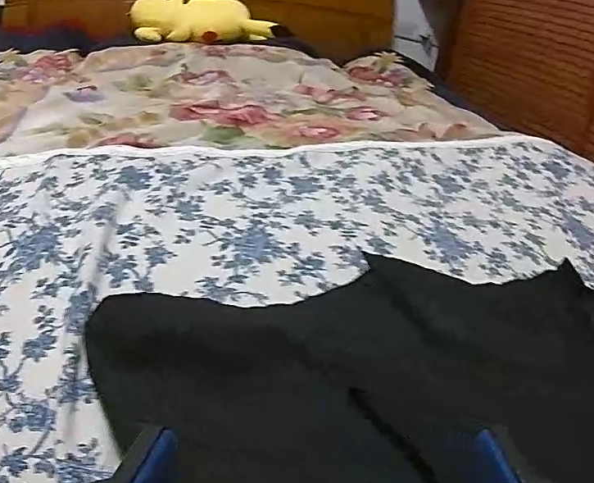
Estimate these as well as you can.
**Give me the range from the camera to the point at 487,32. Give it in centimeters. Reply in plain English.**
From where the picture was taken, the point at 487,32 is about 147.1 cm away.

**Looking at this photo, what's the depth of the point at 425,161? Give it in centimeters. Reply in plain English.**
The point at 425,161 has a depth from the camera of 78.0 cm.

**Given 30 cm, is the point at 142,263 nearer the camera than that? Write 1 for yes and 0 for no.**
0

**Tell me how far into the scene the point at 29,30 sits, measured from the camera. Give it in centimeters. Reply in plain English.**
In this image, the depth of the point at 29,30 is roughly 138.9 cm.

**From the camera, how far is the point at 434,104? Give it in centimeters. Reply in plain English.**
The z-distance from the camera to the point at 434,104 is 132.4 cm.

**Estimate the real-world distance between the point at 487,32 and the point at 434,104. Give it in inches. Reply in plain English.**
The vector from the point at 487,32 to the point at 434,104 has a length of 16.4 in.

